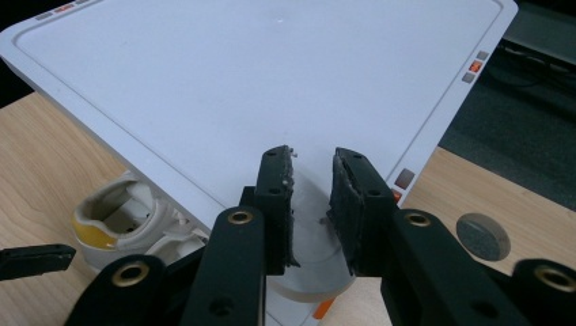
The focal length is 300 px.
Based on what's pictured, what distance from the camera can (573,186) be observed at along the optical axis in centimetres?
116.6

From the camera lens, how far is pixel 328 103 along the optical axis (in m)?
0.151

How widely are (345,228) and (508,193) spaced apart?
0.320 metres

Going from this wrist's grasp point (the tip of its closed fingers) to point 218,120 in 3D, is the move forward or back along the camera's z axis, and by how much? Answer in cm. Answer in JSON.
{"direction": "forward", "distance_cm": 3.2}

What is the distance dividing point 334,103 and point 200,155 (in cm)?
7.1

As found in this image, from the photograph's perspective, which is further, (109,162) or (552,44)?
(552,44)

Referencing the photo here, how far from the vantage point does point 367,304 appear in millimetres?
247

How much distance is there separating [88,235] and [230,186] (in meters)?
0.140

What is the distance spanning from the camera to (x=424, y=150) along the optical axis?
0.115 m

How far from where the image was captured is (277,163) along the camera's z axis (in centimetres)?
8.9

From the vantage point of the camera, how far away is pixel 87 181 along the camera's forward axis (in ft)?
1.031

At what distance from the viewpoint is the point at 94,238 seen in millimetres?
198

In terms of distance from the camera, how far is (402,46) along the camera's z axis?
0.598 feet

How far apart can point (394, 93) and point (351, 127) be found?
3.9 centimetres

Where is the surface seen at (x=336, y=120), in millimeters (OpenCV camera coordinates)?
(23, -20, 142)

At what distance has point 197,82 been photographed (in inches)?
6.29

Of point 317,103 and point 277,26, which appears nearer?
point 317,103

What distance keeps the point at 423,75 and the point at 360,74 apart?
3.5cm

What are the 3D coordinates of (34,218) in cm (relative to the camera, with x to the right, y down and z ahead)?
(-25.0, 5.5, 28.9)

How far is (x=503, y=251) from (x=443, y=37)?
0.703 feet

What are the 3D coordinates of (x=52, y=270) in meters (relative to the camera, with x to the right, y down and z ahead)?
(-0.174, 0.080, 0.216)

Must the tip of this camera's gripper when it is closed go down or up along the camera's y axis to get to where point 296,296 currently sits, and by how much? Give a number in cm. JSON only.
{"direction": "down", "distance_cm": 3.2}

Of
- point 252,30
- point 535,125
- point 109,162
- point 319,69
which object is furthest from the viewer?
point 535,125

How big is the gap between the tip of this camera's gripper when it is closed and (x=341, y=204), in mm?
26

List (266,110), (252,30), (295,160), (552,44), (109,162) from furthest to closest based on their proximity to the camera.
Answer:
(552,44), (109,162), (252,30), (266,110), (295,160)

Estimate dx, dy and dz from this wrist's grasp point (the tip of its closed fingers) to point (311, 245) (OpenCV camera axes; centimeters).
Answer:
(-0.1, 1.9, -2.0)

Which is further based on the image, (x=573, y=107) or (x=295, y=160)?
(x=573, y=107)
